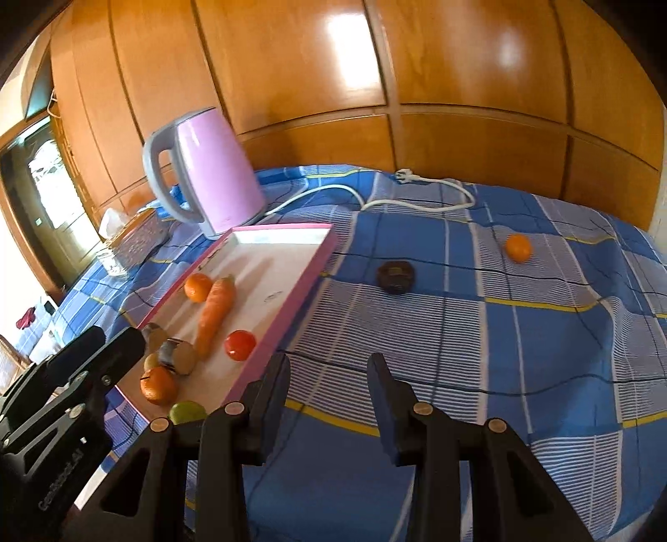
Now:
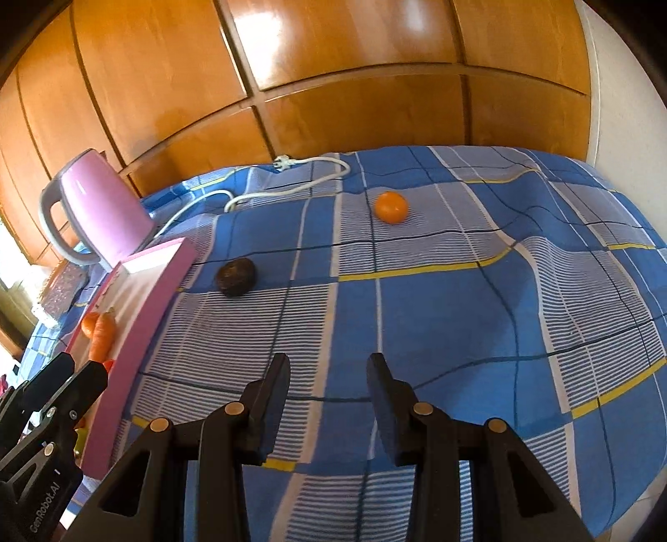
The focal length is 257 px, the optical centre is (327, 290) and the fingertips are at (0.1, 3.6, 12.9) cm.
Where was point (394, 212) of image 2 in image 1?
[523, 253]
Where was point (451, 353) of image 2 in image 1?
[563, 371]
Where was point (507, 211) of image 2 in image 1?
[593, 271]
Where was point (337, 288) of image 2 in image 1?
[485, 306]
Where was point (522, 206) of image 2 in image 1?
[605, 269]
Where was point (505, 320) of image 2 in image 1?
[599, 353]
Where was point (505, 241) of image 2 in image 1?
[593, 295]
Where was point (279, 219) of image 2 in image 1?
[423, 232]
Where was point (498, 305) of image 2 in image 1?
[594, 342]
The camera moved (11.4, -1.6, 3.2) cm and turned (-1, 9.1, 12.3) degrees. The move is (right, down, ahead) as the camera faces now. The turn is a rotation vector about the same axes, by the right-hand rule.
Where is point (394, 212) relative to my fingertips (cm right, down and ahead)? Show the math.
Match in image 1: (523, 253)
Lens distortion: too large to triangulate
Depth by eye ~ 24.6 cm
Right of the camera ~ 6.8 cm
Down from the camera ~ -8.0 cm
Offset = (right, down, depth) - fingertips = (6.8, -8.0, 24.6) - (0.1, 3.6, 12.9) = (6.7, -11.6, 11.7) cm
Is that point where the fingertips would close? no
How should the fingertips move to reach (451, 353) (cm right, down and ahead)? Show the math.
Match in image 1: (563, 371)
Lens distortion: too large to triangulate
Depth by eye ~ 14.7 cm
Right of the camera ~ 7.9 cm
Down from the camera ~ 4.0 cm
Offset = (right, down, depth) - fingertips = (7.9, 4.0, 14.7) - (0.1, 3.6, 12.9) = (7.8, 0.4, 1.8) cm
Is that point where the fingertips would close? no
